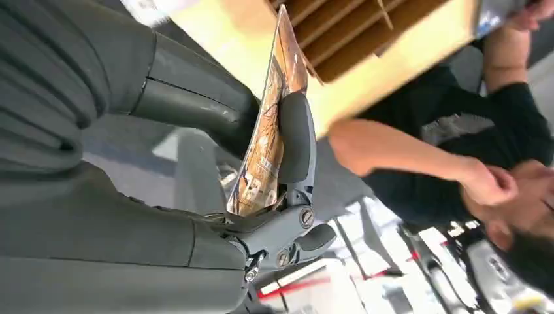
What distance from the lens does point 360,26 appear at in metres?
0.307

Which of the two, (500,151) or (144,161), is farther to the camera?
(144,161)

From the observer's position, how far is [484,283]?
58.45 inches

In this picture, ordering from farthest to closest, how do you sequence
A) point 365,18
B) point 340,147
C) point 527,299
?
point 527,299
point 340,147
point 365,18

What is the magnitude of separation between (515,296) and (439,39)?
1.510 meters

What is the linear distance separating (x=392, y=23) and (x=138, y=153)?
5.211ft

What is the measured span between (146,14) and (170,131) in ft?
4.289

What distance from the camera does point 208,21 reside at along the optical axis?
14.65 inches

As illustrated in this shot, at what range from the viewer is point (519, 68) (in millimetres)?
744

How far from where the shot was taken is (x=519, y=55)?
731 millimetres

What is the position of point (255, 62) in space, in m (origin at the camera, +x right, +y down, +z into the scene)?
(-0.036, -0.155, 0.454)

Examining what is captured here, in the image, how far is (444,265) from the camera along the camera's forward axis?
170.3 cm

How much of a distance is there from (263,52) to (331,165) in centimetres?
220.0

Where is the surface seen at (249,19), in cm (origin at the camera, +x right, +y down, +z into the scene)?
(-3.9, -19.4, 39.3)

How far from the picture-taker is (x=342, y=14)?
300 millimetres

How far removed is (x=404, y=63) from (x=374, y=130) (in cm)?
15.3

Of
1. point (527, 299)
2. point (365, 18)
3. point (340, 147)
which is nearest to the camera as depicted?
point (365, 18)

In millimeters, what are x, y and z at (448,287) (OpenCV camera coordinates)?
(985, 741, 1613)

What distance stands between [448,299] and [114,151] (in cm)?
204.3

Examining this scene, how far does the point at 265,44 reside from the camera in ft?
1.424

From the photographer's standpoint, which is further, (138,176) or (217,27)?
(138,176)

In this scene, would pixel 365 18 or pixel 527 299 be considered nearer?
pixel 365 18

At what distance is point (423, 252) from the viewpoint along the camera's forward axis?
1745 mm
